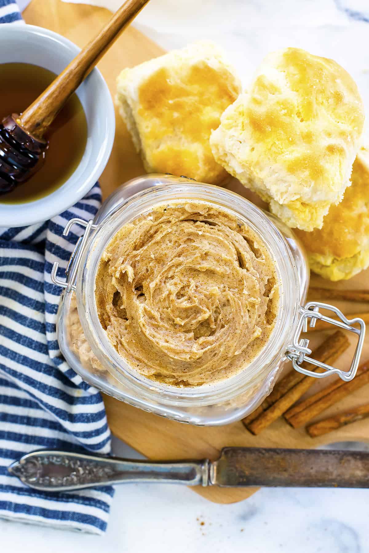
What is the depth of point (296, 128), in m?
0.439
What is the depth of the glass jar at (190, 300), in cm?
43.4
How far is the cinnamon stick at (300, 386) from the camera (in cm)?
50.0
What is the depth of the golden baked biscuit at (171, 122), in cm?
46.9
